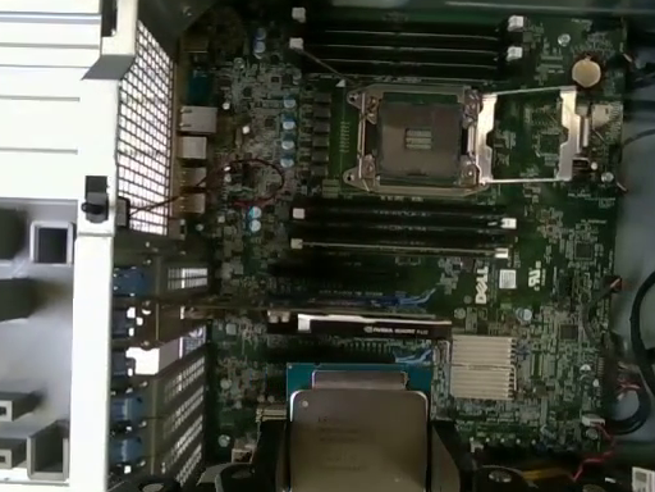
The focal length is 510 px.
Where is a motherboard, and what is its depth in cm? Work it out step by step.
Location: (408, 200)
Edges: (184, 234), (613, 234)
Apparent span = 613 - 184 = 429 px
Real span ≈ 30.4 cm
Depth = focal length · real span / apparent span = 510 · 30.4 / 429 = 36.1 cm
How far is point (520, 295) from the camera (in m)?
0.36
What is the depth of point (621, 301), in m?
0.37
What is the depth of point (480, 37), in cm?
35.2
